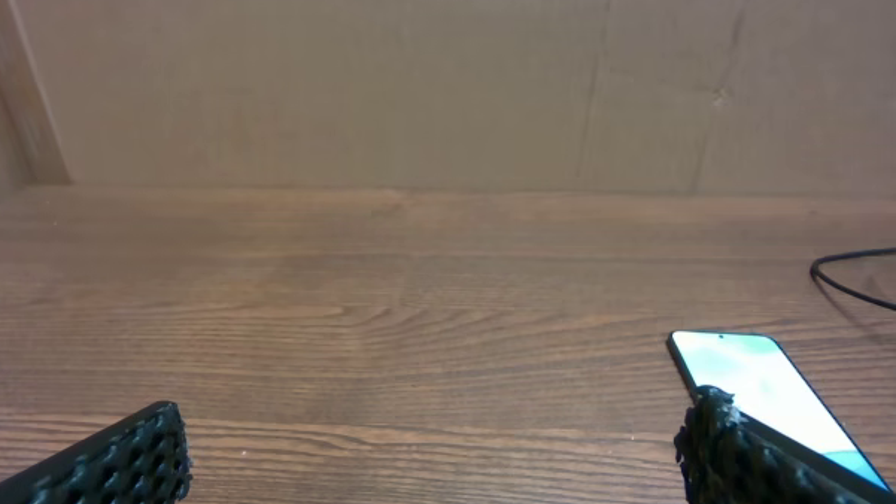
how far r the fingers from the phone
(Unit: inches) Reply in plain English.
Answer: The separation between the fingertips and the phone measures 12.8 in.
